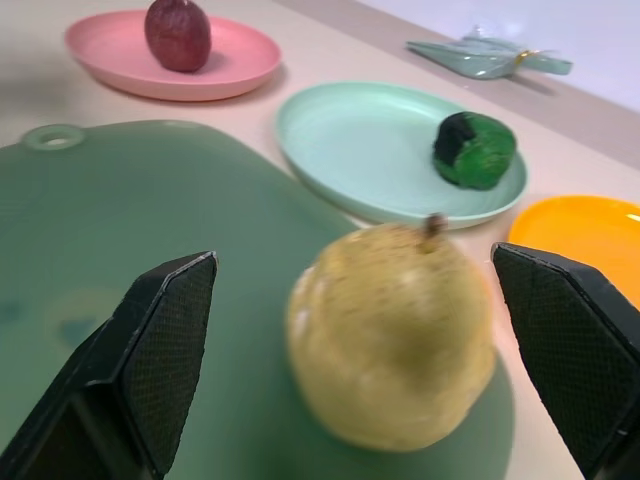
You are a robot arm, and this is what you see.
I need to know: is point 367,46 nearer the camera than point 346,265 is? no
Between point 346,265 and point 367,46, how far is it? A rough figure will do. approximately 497 millimetres
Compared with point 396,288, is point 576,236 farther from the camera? yes
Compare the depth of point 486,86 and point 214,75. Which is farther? point 486,86
